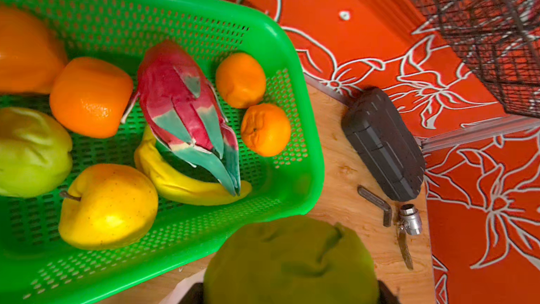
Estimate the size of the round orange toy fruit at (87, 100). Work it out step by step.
Physical span ≈ 7.1 cm
Opposite edges: (75, 132), (103, 61)
Span in pixels = √((103 − 75)² + (132 − 61)²) = 76 px
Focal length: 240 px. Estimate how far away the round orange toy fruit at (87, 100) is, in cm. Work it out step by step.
Distance from the camera = focal length × physical span ÷ span in pixels = 240 × 7.1 ÷ 76 = 22.4 cm
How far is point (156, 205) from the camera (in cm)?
24.6
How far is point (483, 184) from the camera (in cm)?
67.6
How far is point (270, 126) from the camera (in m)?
0.331
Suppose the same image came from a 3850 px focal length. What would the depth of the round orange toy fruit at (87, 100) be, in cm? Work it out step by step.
Distance from the camera = focal length × physical span ÷ span in pixels = 3850 × 7.1 ÷ 76 = 359.7 cm
